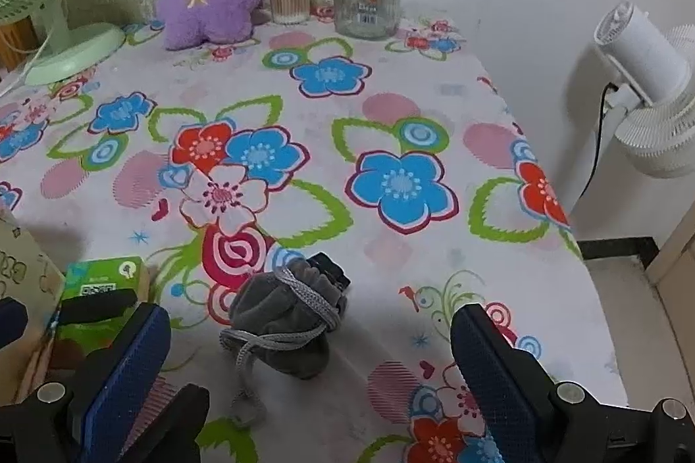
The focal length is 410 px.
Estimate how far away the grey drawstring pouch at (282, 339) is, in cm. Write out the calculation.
Actual size: about 5.0 cm
Opposite edges: (230, 322), (328, 355)
Size in pixels = sqrt((328 - 230)^2 + (355 - 322)^2) = 103 px
Depth = focal length * actual size / size in pixels = 410 * 5.0 / 103 = 19.9 cm
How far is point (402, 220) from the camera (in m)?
0.26
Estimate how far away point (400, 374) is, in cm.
19.0
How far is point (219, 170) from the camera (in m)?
0.31
